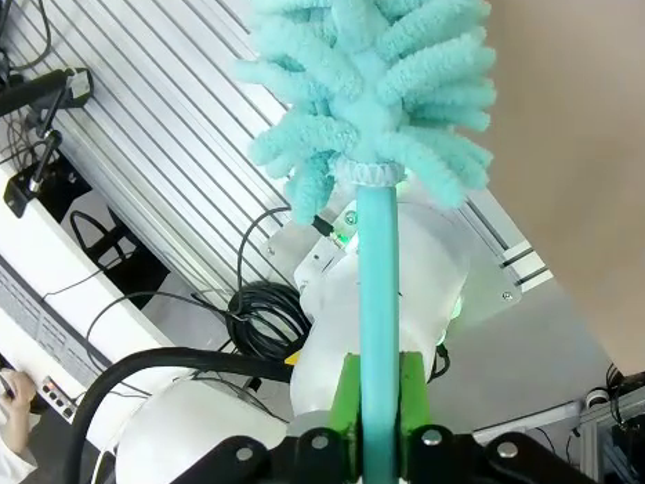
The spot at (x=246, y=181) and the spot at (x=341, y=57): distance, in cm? 50.3 centimeters.
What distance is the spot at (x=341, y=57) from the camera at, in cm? 10.1 centimeters.
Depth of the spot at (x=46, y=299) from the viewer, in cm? 73.6 centimeters.
